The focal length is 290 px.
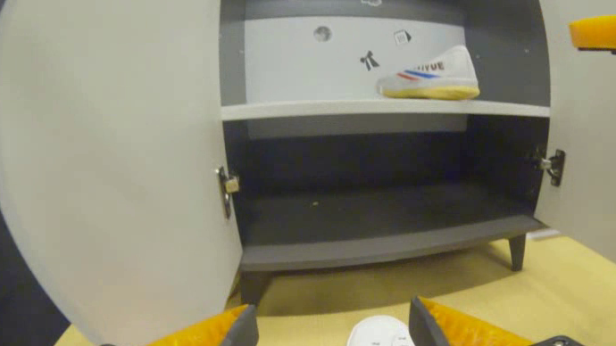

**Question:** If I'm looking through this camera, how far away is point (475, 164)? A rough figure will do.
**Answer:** Estimated at 0.52m.

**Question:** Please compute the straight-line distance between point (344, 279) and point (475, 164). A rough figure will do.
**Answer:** About 0.38m.

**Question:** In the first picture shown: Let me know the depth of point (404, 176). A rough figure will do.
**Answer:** The depth is 0.57m.

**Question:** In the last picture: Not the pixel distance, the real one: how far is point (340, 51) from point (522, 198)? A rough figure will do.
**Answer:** roughly 0.46m

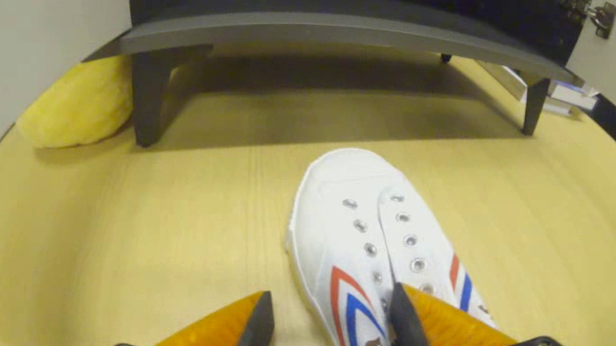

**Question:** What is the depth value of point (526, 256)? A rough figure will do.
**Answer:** It's about 0.16m away.

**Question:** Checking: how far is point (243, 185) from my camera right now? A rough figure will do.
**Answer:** 0.20m or so.

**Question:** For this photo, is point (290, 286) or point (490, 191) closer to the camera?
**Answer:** Pretty sure it's point (290, 286).

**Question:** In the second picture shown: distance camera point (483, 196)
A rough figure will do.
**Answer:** Approximately 0.21m.

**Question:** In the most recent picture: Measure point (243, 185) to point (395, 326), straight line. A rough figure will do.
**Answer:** It comes to 0.14m.

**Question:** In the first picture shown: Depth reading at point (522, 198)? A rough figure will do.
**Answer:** Looks like 0.37m.

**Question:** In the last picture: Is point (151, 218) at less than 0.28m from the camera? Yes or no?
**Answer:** Yes

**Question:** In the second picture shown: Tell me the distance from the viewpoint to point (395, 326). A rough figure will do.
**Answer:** Approximately 0.11m.

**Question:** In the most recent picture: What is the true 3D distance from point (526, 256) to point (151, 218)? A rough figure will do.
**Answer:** Close to 0.28m.

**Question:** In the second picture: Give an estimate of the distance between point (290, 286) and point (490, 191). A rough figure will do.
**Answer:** I get 0.19m.

